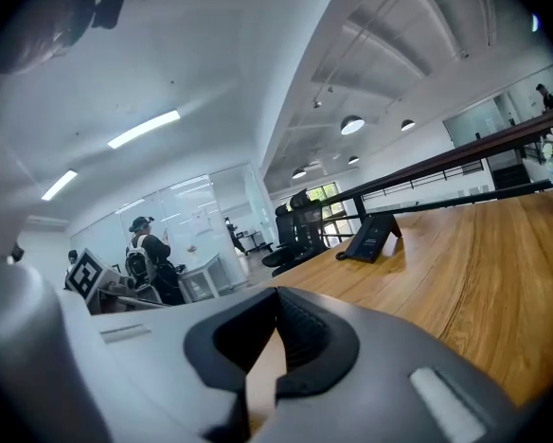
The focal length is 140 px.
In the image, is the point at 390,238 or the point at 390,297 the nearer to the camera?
the point at 390,297

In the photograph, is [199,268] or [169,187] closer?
[199,268]

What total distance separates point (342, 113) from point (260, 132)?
2.961 meters

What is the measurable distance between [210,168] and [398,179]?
2.972 m

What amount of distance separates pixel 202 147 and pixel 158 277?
2.610 metres

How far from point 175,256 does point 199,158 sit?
2013mm

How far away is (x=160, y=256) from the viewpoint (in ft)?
4.231

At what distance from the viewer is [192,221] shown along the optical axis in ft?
8.303

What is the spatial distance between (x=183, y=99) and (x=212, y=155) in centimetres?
121.2

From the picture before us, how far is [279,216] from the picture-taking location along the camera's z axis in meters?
2.295

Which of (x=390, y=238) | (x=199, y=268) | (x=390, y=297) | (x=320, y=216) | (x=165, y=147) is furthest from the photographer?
(x=165, y=147)

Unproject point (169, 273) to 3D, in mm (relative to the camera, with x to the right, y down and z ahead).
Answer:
(-1199, 585, 1335)

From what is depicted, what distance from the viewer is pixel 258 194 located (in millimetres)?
3063

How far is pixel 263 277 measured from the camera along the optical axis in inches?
102.93

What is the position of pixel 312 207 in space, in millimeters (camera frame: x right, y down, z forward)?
(343, -132, 1348)

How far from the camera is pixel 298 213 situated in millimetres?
1558

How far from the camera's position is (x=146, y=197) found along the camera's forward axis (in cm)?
229.2

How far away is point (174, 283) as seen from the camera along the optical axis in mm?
1341

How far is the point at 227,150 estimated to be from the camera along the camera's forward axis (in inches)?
107.96

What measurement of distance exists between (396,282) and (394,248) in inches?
7.31

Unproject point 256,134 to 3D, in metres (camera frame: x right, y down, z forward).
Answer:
(-0.396, -1.695, 2.514)

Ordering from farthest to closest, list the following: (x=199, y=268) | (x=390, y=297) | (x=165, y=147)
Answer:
(x=165, y=147) > (x=199, y=268) > (x=390, y=297)

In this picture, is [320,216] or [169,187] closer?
[320,216]
